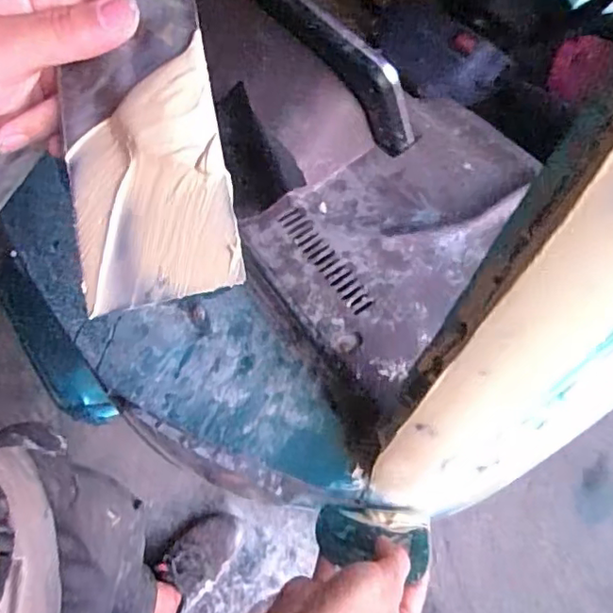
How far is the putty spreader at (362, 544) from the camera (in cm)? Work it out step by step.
Edge pixels: (314, 531), (430, 559)
Physical size: about 10.0 cm
Apparent size = sqrt((430 - 314)^2 + (559 - 531)^2) = 119 px
Focal length: about 580 px
Depth = focal length * physical size / apparent size = 580 * 10.0 / 119 = 48.7 cm
